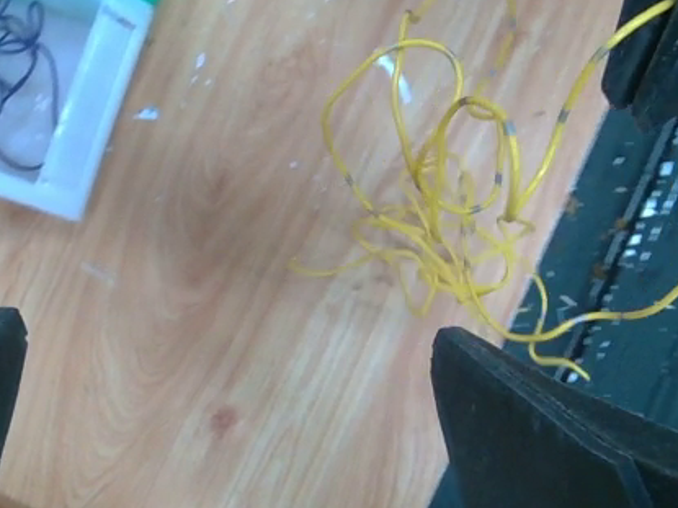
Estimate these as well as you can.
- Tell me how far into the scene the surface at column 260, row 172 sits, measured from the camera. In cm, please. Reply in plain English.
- In this image, the depth of the surface at column 260, row 172 is roughly 38.5 centimeters.
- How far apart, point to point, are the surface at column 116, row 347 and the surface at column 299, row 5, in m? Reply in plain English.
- The distance of the surface at column 116, row 347 from the surface at column 299, row 5 is about 0.215 meters.
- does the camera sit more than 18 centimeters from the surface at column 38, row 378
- Yes
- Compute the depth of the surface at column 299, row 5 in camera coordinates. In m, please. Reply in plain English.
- Seen from the camera, the surface at column 299, row 5 lies at a depth of 0.393 meters.
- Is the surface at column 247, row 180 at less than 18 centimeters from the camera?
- No
